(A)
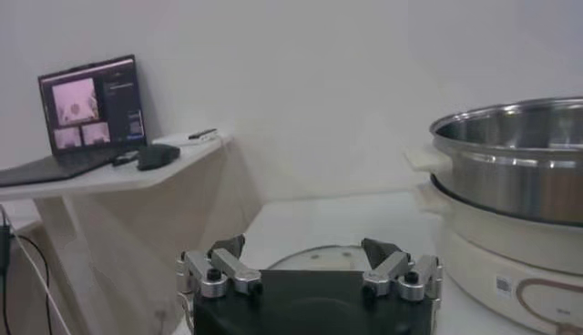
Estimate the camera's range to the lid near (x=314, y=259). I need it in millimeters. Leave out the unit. 548
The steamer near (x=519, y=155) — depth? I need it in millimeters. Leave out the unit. 279
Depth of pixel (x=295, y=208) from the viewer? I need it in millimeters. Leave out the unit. 769
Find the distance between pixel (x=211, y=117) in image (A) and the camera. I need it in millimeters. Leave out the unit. 819
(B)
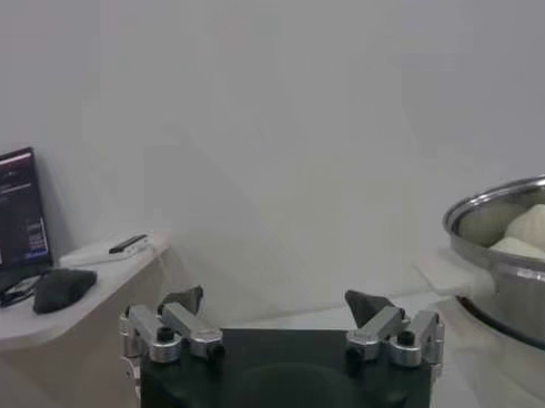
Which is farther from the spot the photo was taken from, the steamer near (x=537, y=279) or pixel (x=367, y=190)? pixel (x=367, y=190)
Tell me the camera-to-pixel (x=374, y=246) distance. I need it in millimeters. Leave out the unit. 691
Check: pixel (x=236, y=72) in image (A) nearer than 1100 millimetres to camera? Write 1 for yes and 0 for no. 1
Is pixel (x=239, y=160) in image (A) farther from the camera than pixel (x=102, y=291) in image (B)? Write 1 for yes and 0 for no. 1
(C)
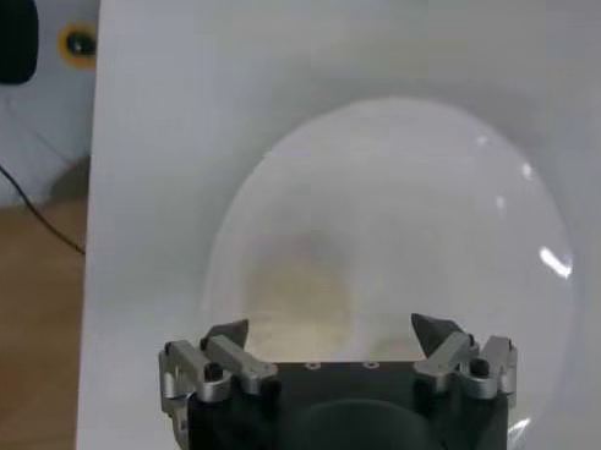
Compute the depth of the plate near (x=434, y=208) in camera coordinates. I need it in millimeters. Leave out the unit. 339
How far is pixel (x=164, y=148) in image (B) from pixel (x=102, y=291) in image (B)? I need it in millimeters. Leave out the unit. 307
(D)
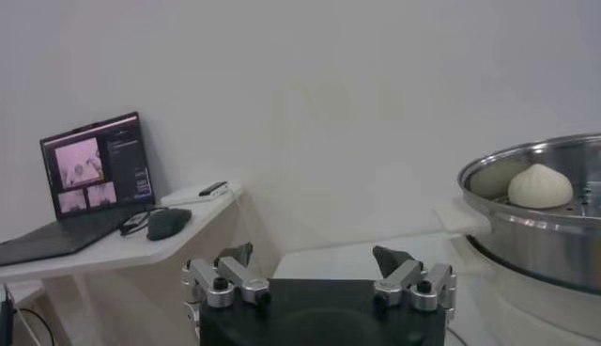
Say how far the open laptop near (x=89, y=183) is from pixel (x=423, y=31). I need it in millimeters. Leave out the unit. 937
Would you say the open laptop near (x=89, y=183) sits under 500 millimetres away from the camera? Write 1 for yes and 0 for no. 0
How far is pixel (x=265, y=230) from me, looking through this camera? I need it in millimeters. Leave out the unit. 823
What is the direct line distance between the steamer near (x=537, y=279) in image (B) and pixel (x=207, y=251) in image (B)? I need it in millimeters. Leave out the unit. 574
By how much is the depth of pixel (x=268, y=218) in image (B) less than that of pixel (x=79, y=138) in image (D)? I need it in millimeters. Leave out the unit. 149
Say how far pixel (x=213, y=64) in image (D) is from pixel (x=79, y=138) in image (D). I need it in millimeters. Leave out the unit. 451
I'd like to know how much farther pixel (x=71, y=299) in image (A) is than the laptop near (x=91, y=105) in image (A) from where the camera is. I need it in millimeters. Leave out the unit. 261
